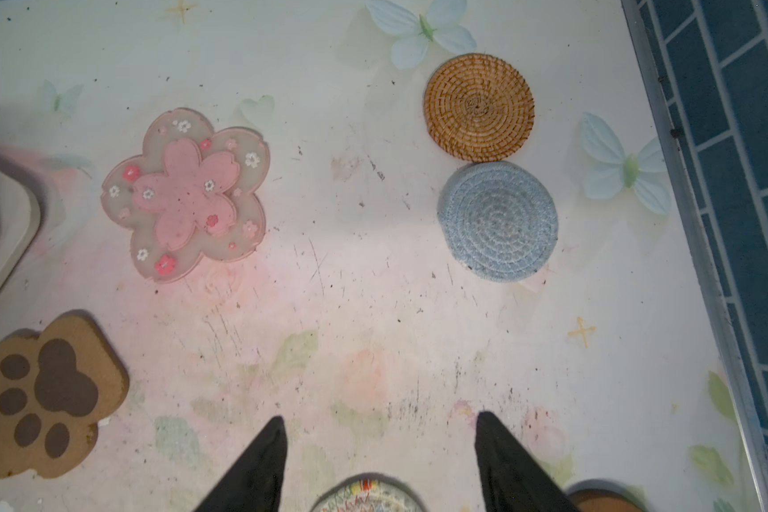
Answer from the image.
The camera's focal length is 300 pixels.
Q1. What does the blue coaster measure across? Give it in millimeters.
A1. 111

